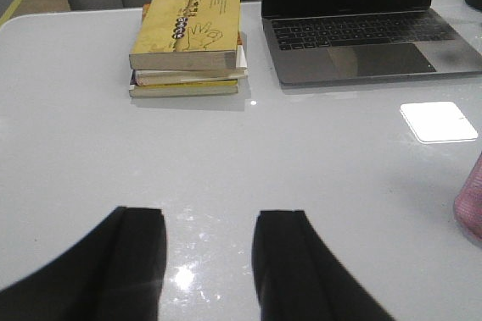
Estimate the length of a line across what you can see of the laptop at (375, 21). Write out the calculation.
Real size ≈ 30.3 cm
Edge pixels: (262, 21), (445, 21)
Apparent size = 445 - 262 = 183 px
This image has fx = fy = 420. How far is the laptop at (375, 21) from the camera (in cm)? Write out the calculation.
Distance from the camera = focal length * real size / apparent size = 420 * 30.3 / 183 = 69.5 cm
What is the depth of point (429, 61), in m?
0.613
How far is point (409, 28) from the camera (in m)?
0.690
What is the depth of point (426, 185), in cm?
44.8
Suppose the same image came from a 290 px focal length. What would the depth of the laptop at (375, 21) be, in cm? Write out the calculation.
Distance from the camera = focal length * real size / apparent size = 290 * 30.3 / 183 = 48.0 cm
